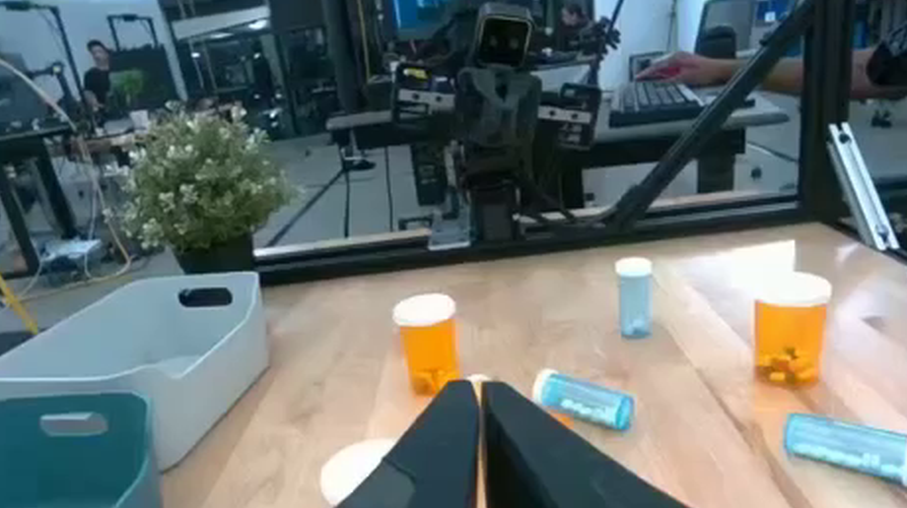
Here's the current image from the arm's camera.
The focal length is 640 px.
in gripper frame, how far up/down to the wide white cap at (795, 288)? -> 2.9 in down
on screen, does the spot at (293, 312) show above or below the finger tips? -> above
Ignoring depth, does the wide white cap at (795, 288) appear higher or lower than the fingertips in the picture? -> higher
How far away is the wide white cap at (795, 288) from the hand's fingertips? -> 14.6 in
